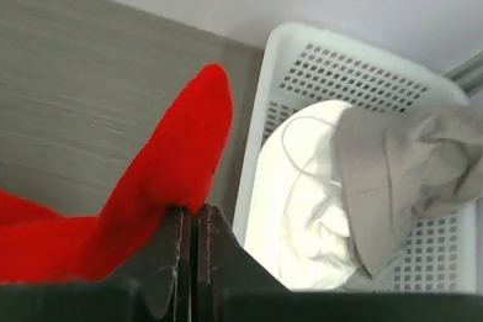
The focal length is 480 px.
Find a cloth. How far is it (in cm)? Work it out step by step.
Location: (410, 167)
Opposite edges: (372, 111), (448, 213)
Size in the image = √((448 - 372)² + (213 - 111)²) = 127 px
True size ≈ 14.1 cm
Depth = focal length · true size / size in the image = 480 · 14.1 / 127 = 53.3 cm
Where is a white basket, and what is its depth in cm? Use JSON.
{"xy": [312, 64], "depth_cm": 57.8}
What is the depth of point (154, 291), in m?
0.08
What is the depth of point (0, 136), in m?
0.51
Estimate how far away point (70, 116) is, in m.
0.54
